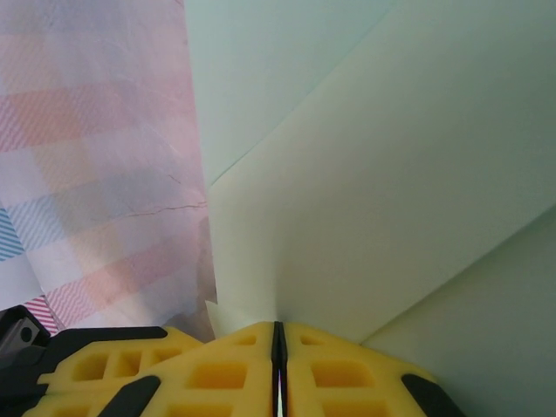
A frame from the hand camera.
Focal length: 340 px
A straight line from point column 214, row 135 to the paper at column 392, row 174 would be 4.6 cm long.
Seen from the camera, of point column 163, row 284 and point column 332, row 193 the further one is point column 163, row 284.
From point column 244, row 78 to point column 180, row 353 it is 9.5 cm.
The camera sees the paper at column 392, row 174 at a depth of 5.5 cm.
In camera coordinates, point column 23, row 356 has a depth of 11.4 cm.
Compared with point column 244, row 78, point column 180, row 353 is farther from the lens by 4.9 cm.
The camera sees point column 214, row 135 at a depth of 8.4 cm.
